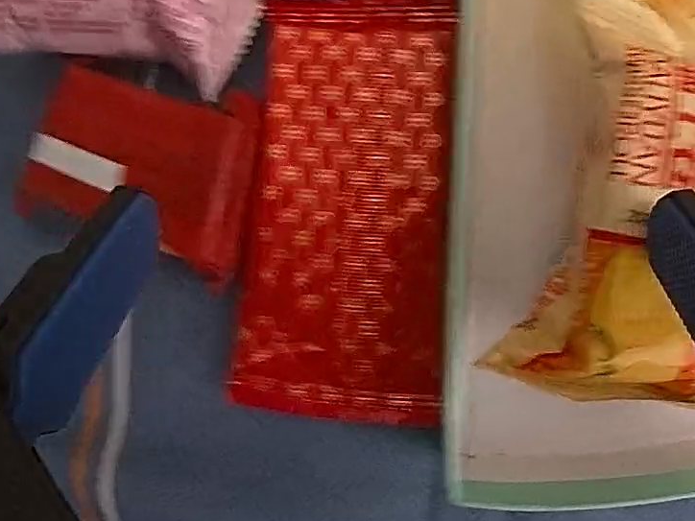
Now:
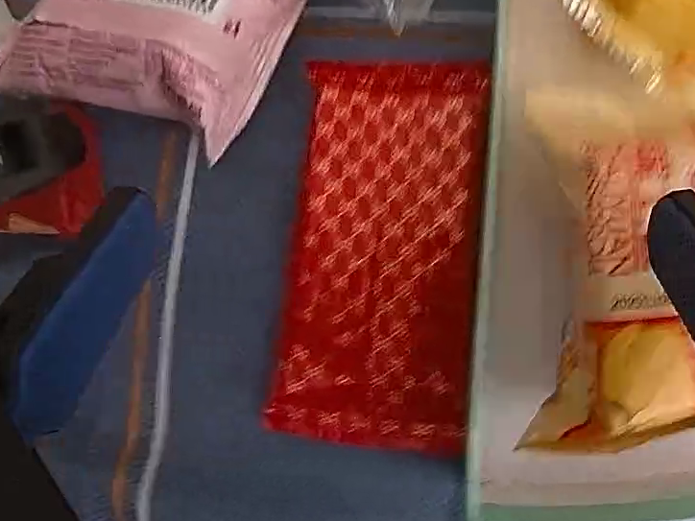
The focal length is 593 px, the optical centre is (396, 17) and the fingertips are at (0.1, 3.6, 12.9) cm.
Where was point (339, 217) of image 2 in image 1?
[302, 167]
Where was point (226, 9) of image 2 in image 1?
out of view
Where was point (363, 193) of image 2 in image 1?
[327, 139]
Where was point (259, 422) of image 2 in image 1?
[224, 396]
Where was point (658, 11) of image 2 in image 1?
out of view
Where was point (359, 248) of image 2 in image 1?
[324, 201]
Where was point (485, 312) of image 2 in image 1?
[460, 265]
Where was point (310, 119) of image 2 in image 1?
[268, 60]
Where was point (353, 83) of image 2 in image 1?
[313, 20]
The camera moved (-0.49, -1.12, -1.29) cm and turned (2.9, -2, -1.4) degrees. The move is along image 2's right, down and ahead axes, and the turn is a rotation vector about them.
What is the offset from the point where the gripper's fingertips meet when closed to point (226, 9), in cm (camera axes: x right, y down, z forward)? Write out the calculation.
Match in image 1: out of view, so can't triangulate
Depth by eye ≈ 17.1 cm
Right of the camera ≈ -5.1 cm
Down from the camera ≈ -0.3 cm
Offset = (right, down, depth) − fingertips = (-5.1, -0.3, 17.1) − (0.1, 3.6, 12.9) = (-5.2, -3.9, 4.2) cm
If I closed now, would that point be between the fingertips? no
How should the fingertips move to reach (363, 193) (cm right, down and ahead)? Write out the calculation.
Match in image 1: (327, 139)
Lens distortion: too large to triangulate
Depth by eye ≈ 16.6 cm
Right of the camera ≈ -1.0 cm
Down from the camera ≈ 5.1 cm
Offset = (right, down, depth) − fingertips = (-1.0, 5.1, 16.6) − (0.1, 3.6, 12.9) = (-1.1, 1.5, 3.7) cm
If I closed now, would that point be between the fingertips? no
